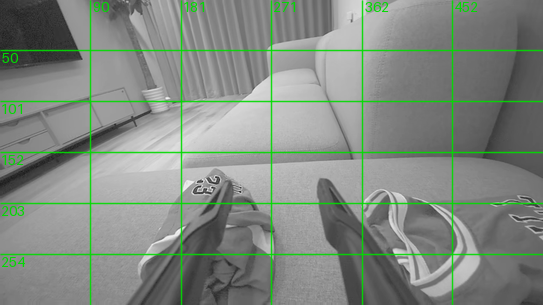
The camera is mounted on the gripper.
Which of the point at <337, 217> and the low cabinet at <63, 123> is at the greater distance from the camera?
the low cabinet at <63, 123>
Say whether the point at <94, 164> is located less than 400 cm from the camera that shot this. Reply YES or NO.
YES
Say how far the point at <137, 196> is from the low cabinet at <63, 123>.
227.6 cm
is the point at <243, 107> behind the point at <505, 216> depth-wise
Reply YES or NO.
YES
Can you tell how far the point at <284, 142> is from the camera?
65.7 cm
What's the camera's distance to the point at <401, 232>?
22.6 cm
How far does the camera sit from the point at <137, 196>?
43.2 cm
